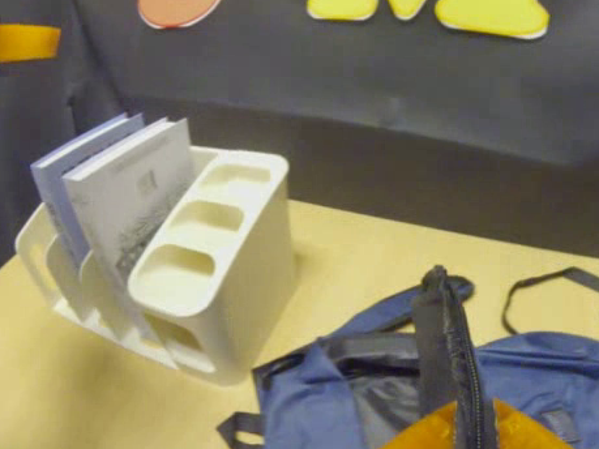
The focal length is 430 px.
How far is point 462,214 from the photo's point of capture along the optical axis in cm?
67.1

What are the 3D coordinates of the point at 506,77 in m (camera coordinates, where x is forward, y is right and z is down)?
(0.508, 0.264, -0.236)

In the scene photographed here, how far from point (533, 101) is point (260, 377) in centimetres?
52.8

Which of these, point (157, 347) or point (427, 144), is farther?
point (427, 144)

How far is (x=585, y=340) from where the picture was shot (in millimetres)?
383

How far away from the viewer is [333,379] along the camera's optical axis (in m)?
0.432

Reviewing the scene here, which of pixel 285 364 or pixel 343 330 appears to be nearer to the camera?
pixel 285 364

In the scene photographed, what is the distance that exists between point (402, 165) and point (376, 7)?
0.292 metres

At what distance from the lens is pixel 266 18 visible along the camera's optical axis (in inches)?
27.14

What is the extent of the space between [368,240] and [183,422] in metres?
0.445

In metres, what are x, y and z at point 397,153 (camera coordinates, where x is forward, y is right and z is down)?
(0.666, 0.151, -0.130)

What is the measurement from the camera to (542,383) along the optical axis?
379 millimetres

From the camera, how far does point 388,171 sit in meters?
0.698

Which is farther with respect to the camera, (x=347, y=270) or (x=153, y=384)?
(x=347, y=270)

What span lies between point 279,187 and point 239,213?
2.53 inches

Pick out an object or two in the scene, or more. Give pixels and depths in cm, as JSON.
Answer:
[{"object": "blue schoolbag", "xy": [590, 414], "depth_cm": 31.9}, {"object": "bookshelf", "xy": [218, 264], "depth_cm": 43.8}]

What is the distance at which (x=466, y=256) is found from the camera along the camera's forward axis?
0.644 meters

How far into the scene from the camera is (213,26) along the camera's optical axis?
750mm
